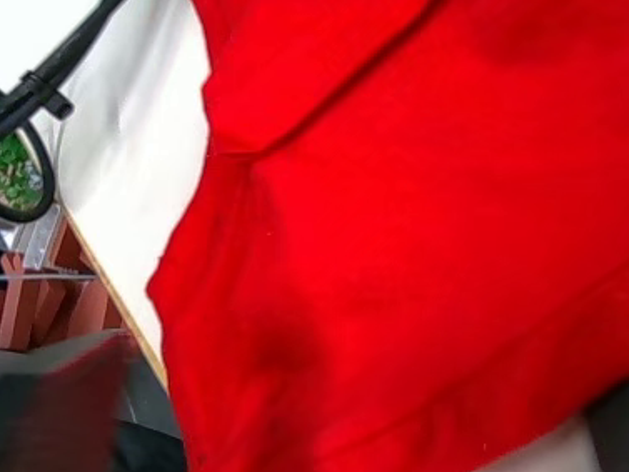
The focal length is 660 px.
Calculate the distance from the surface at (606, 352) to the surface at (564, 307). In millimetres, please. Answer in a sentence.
A straight line from the surface at (606, 352) to the surface at (564, 307) would be 8 mm long.
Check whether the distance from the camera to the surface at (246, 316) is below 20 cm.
yep
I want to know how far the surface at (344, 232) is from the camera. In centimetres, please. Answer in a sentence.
The distance from the camera to the surface at (344, 232) is 12.3 cm.
